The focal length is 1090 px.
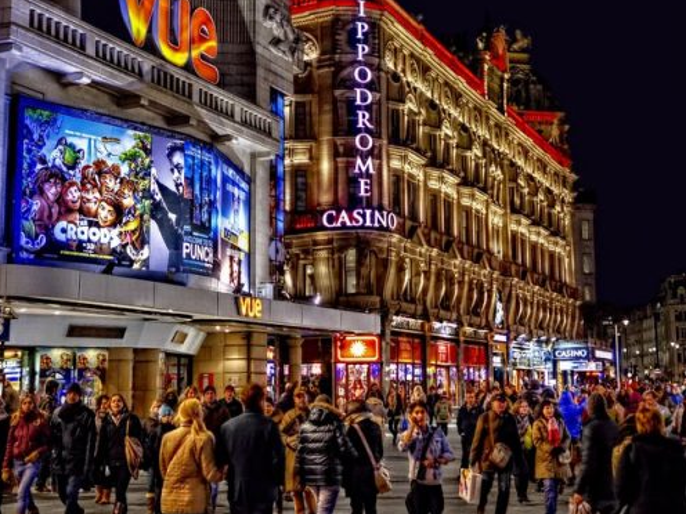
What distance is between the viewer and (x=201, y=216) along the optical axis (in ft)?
105

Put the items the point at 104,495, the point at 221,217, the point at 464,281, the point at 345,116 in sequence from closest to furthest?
the point at 104,495 → the point at 221,217 → the point at 345,116 → the point at 464,281

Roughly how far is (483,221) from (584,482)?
195ft

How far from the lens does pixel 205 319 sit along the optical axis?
103ft

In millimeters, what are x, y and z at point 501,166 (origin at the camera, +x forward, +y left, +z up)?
(75627, -10976, 6309)

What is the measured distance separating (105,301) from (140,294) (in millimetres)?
1430

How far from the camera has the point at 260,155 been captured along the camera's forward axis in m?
37.2

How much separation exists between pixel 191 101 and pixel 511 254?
48.0 m

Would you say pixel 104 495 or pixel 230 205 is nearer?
pixel 104 495

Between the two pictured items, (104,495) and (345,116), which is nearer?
(104,495)

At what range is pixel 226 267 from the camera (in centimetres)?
3414

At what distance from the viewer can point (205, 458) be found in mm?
9963

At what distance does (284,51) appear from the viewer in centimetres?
3869

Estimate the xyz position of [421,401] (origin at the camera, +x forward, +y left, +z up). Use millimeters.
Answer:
(14388, -1018, -1883)

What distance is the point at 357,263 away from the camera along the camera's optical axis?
171 ft

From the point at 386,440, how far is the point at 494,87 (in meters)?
43.8

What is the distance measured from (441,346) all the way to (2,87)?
131 ft

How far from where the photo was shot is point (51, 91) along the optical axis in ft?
87.3

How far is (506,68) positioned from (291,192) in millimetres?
31381

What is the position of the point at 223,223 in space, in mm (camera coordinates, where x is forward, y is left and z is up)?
(34003, 3752, 1068)

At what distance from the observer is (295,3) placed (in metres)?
52.9

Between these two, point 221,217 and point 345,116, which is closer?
point 221,217

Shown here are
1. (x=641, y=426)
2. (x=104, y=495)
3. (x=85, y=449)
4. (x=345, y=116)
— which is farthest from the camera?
(x=345, y=116)
